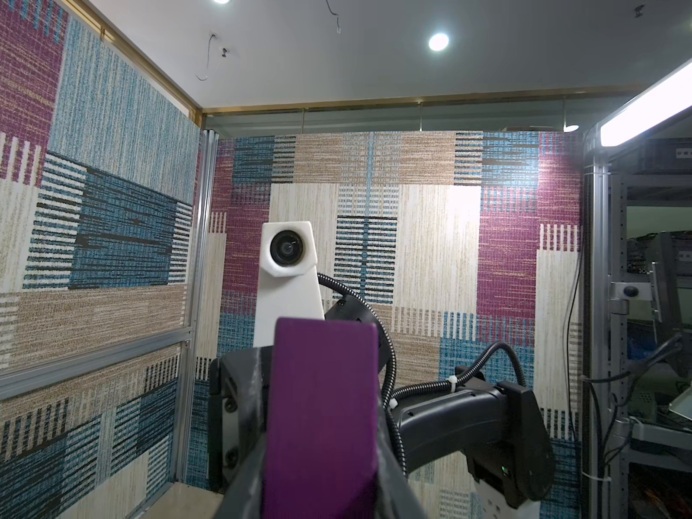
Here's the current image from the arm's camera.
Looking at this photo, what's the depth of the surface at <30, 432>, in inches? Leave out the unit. 17.7
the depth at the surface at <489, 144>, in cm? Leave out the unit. 76.8
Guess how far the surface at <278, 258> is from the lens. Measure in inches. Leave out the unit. 7.2
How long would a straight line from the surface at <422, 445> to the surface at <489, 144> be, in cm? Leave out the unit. 71.0
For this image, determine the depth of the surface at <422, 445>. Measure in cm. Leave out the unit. 29.3
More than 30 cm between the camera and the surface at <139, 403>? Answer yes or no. yes
